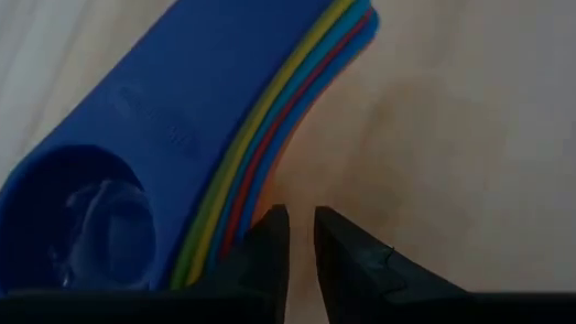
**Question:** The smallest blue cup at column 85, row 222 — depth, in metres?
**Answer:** The z-distance from the camera to the smallest blue cup at column 85, row 222 is 0.097 metres.

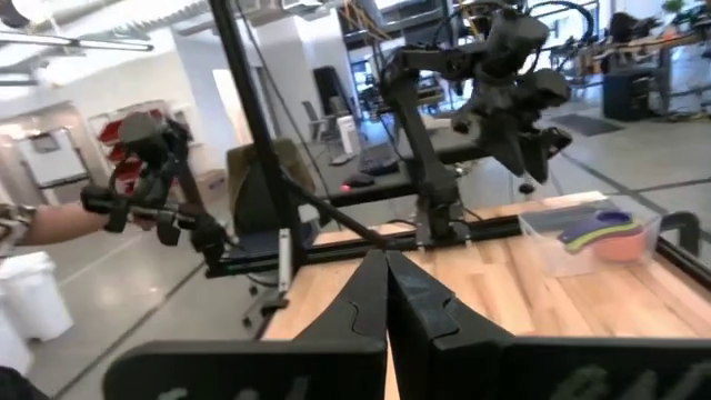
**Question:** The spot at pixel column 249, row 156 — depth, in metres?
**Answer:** The z-distance from the camera to the spot at pixel column 249, row 156 is 2.378 metres.

